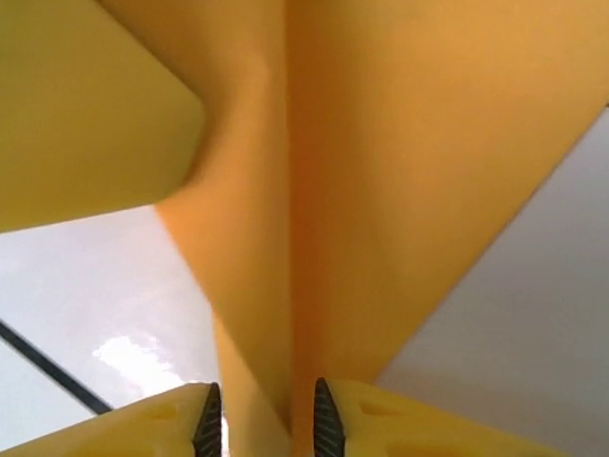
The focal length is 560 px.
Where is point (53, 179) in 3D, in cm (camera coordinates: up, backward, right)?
(0.6, -6.1, -2.9)

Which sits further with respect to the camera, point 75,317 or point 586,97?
point 75,317

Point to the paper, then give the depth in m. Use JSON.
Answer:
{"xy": [443, 43], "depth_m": 0.100}

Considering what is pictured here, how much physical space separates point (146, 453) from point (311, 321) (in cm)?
4.7

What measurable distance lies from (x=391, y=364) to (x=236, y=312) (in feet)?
0.098

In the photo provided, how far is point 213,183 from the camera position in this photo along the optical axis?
8.5 centimetres

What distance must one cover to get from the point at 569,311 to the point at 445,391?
0.97 inches

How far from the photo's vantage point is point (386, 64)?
10.3 centimetres

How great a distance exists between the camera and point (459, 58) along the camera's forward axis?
9.9cm

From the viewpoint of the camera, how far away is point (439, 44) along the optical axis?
0.100 m

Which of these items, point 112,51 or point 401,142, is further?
point 401,142

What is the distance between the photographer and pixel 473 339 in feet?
0.327

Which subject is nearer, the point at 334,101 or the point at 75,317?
the point at 334,101

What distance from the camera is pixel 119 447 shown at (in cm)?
6.7

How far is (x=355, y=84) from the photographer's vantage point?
4.13 inches

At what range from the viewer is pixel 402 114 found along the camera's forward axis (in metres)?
0.102

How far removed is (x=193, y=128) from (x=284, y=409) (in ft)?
0.187

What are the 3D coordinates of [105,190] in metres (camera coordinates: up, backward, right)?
(0.005, -0.069, -0.025)
